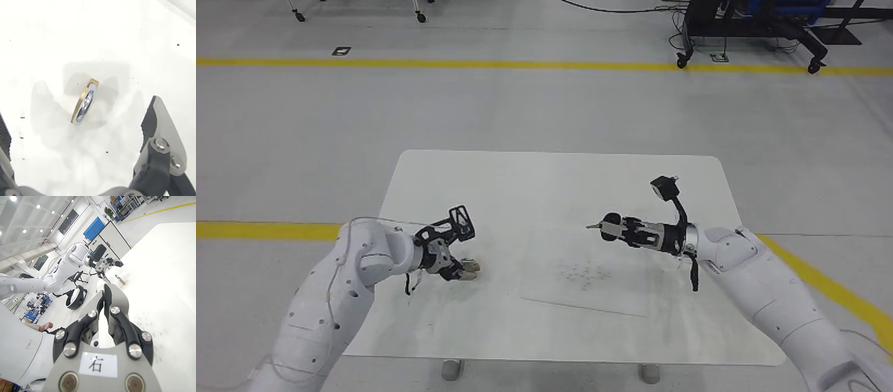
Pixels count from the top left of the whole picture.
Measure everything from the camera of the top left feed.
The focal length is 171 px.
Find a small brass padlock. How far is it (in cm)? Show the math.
Pixel: (83, 104)
Endpoints: (74, 124), (95, 79)
Span in the image = √((95 − 74)² + (124 − 79)²) = 50 px
Real span ≈ 5.3 cm
Distance = focal length × real span / span in the image = 171 × 5.3 / 50 = 18.1 cm
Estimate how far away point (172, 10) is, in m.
0.174
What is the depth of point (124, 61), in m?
0.182
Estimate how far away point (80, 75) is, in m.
0.186
